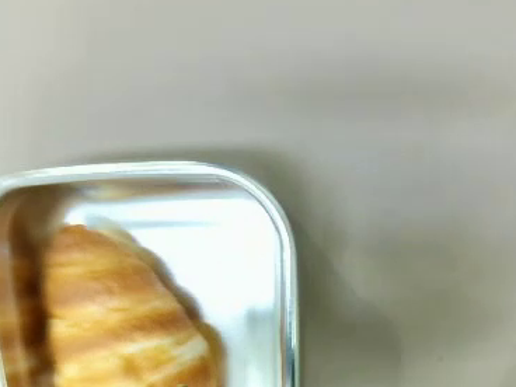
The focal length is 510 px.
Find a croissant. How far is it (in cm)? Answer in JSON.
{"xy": [126, 344], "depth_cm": 20.0}
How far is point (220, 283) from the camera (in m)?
0.221
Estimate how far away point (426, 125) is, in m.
0.185
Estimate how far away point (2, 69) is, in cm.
22.6
